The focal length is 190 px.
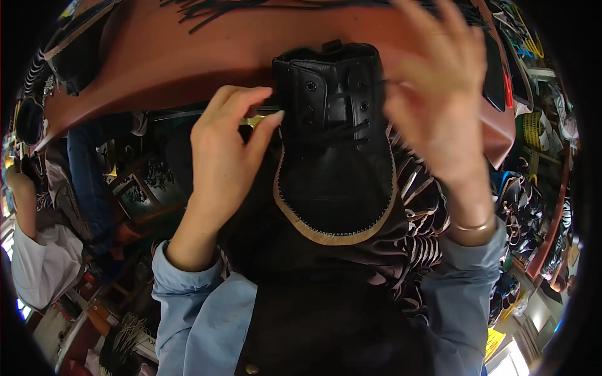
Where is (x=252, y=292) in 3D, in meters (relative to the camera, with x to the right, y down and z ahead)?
(-0.044, 0.105, 0.195)

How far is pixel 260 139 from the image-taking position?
6.19 inches

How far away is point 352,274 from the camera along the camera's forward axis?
10.52 inches

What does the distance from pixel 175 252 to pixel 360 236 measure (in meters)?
0.241

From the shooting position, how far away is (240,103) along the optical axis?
0.438 ft

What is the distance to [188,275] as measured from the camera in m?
0.193

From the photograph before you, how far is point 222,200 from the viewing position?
0.149 m

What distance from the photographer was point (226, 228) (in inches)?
13.51

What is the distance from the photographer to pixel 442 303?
15.5 cm

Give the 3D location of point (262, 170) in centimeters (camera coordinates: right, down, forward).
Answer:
(-4.7, -4.6, 31.7)

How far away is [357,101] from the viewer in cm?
16.3

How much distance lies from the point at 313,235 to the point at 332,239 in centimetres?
2.8

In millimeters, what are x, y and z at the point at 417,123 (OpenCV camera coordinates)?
(85, -50, 102)

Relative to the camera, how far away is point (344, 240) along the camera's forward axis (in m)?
0.261

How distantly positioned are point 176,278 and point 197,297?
42 mm
